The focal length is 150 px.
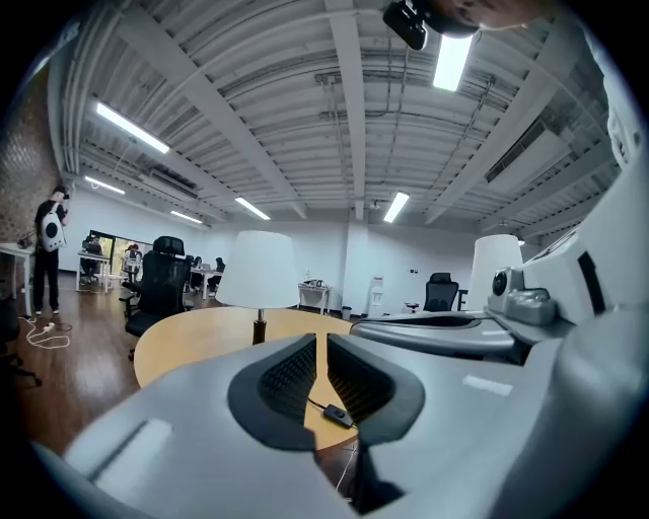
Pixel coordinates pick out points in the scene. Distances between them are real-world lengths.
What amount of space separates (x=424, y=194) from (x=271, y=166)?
10.891ft

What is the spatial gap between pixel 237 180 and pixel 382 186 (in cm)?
341.2

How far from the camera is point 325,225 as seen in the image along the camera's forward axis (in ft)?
14.782

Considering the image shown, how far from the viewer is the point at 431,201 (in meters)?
3.174

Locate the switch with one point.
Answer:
[337, 415]

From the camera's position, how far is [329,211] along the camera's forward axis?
452.1 cm

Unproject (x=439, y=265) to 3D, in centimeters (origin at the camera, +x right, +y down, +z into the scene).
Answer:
(322.8, 20.0, 363.2)

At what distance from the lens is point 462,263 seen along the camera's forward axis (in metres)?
3.424

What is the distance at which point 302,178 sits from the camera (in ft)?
10.268

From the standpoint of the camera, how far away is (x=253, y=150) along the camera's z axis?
6.627 feet

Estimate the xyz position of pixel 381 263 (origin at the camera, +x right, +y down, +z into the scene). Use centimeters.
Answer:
(160.8, 14.1, 402.0)

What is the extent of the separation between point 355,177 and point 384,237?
2.226 meters

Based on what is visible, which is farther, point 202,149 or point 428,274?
point 428,274

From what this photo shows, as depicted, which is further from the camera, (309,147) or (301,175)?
(301,175)

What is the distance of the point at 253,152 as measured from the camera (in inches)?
79.93

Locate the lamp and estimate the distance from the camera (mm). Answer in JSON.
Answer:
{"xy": [257, 269], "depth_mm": 312}

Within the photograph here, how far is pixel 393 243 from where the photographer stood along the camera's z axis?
4000mm

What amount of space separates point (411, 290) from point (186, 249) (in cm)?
780.3

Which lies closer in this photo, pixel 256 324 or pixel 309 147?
pixel 256 324
